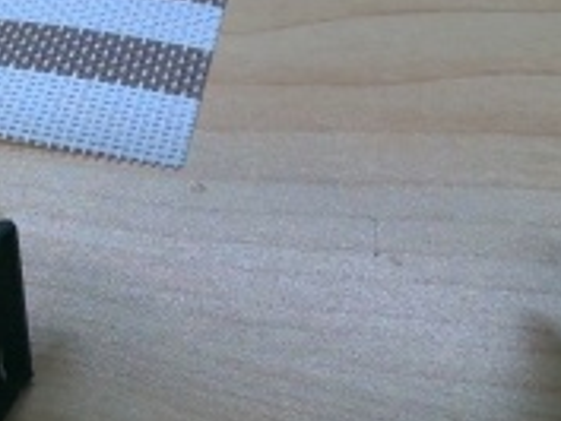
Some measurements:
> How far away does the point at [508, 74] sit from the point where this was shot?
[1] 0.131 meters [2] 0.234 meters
[1]
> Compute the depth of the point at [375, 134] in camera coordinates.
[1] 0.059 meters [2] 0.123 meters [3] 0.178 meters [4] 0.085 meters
[2]
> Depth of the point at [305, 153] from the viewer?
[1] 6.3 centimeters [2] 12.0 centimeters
[2]
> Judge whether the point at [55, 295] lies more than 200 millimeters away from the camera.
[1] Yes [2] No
[2]
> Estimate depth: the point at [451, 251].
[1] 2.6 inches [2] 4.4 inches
[2]
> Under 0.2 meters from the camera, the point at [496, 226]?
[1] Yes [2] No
[1]
